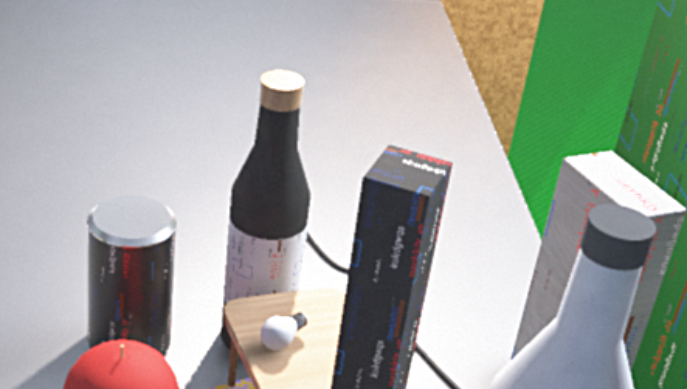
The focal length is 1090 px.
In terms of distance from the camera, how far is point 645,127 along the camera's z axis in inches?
64.11

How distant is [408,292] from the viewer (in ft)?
2.056

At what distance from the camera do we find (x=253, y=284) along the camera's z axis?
32.39 inches

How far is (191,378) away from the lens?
2.726 ft

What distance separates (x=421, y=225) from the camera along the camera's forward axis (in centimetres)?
60.3

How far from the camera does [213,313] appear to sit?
902 mm

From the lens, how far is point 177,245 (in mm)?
979
